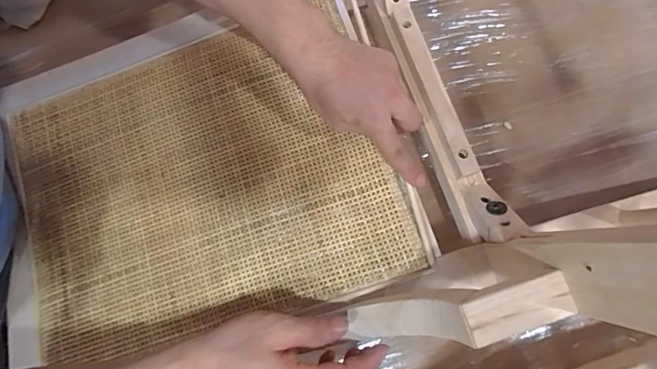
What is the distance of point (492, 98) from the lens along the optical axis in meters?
0.558

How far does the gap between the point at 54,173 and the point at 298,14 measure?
14.88 inches

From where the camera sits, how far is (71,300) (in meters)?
0.494

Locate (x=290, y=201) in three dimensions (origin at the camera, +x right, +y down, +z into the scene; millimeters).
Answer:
(-42, 18, 464)

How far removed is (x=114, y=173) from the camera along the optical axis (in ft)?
1.672

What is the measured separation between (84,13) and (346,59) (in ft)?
1.507

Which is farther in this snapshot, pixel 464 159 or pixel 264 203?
pixel 264 203

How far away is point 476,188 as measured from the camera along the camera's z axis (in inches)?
17.04

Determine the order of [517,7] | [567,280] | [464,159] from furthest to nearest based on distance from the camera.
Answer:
[517,7]
[464,159]
[567,280]

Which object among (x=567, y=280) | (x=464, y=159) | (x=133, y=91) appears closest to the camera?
(x=567, y=280)

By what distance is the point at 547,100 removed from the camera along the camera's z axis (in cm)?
55.4

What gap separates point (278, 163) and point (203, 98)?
12.6 cm

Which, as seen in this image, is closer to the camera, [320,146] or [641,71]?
[320,146]

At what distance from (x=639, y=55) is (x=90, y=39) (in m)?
0.762

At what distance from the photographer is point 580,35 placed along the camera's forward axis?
0.570 metres

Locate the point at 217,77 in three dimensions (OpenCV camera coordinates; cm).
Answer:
(-13.5, -13.0, 50.4)

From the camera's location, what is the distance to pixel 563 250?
0.278m

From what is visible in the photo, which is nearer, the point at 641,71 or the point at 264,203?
the point at 264,203

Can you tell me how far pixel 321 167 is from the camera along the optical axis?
465 mm

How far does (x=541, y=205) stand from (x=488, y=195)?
0.140m

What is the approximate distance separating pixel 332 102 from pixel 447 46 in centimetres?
27.6

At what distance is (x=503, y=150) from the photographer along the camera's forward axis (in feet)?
1.779

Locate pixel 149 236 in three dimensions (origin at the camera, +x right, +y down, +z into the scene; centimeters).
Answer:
(-20.7, 6.0, 48.8)
